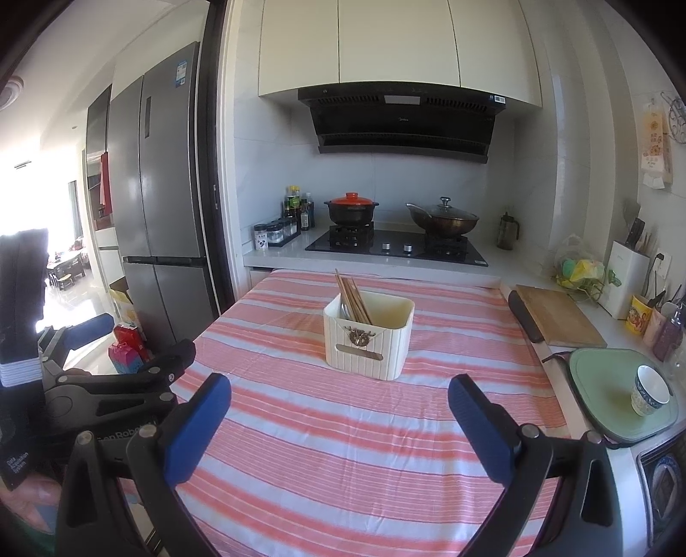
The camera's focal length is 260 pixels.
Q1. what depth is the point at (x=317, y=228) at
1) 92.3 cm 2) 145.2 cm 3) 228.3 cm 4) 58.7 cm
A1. 2

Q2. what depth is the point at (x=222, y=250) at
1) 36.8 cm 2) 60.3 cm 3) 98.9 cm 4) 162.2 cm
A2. 3

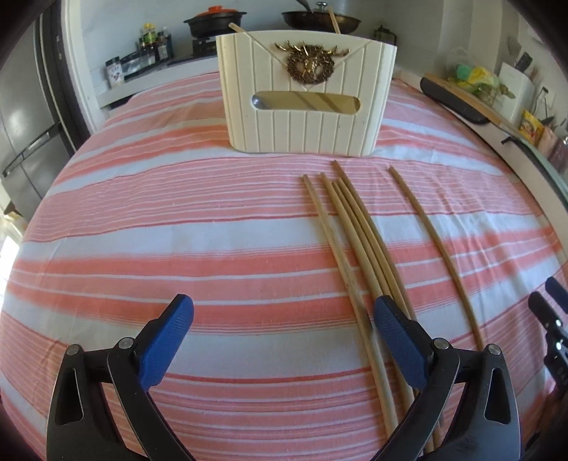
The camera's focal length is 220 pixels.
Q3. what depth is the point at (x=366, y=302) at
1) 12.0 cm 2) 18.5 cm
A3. 1

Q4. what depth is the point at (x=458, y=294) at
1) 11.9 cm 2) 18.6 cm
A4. 1

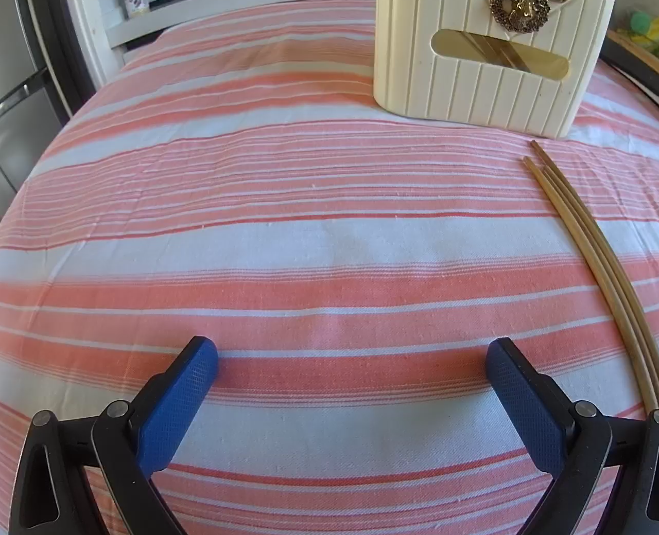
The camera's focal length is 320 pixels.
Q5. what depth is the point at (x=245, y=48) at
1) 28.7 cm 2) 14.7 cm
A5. 1

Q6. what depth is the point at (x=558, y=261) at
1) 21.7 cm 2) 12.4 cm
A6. 2

